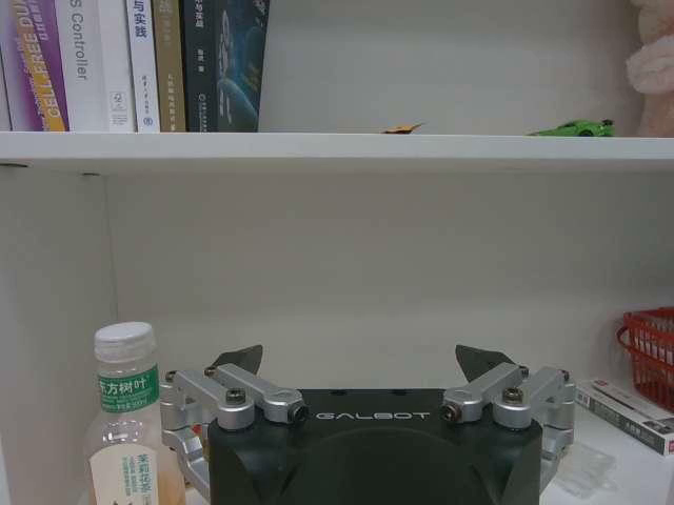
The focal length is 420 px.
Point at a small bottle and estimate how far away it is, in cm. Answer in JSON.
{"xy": [134, 470], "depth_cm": 29.1}
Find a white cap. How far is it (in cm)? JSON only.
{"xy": [120, 342], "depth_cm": 29.1}
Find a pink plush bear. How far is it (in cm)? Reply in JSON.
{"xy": [651, 65], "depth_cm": 46.9}
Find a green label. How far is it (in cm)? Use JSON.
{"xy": [130, 394], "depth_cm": 29.6}
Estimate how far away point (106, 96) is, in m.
0.327
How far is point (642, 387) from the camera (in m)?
0.605
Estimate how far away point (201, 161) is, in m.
0.315
